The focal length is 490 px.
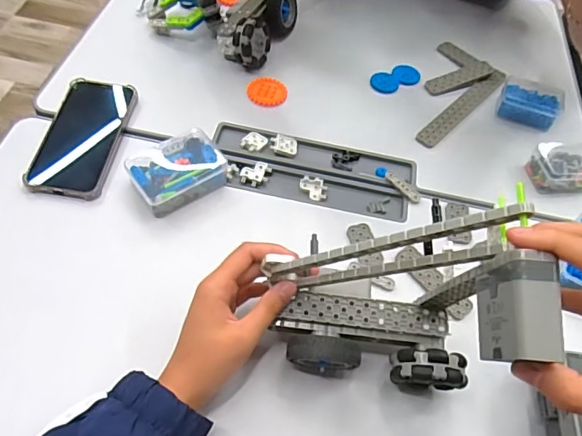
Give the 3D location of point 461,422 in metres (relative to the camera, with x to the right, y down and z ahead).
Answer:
(0.147, 0.177, 0.424)

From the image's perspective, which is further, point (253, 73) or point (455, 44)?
point (455, 44)

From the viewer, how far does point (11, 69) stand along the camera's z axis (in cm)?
147.1

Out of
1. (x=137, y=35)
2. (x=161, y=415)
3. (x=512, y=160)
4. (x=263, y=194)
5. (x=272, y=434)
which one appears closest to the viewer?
(x=161, y=415)

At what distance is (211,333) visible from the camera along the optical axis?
372mm

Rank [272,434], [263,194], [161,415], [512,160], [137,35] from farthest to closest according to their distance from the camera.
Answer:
[137,35], [512,160], [263,194], [272,434], [161,415]

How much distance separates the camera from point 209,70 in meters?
0.644

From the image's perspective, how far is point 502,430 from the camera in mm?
424

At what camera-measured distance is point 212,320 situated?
375mm

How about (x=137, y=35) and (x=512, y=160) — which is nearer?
(x=512, y=160)

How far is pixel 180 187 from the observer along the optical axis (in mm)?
499

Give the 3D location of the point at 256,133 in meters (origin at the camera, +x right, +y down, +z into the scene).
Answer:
(-0.042, -0.102, 0.586)

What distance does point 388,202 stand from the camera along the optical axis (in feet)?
1.801

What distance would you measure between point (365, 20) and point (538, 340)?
2.000 feet

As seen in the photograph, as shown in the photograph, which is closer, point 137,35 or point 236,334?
point 236,334

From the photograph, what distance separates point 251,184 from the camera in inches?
21.52

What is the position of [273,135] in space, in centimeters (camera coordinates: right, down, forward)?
(-2.1, -9.9, 58.3)

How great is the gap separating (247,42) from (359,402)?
1.442ft

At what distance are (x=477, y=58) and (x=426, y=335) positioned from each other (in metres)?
0.462

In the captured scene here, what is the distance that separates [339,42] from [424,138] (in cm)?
20.1

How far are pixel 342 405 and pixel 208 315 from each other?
14.6 centimetres

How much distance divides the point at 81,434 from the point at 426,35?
0.679 m

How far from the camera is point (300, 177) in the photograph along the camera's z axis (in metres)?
0.555
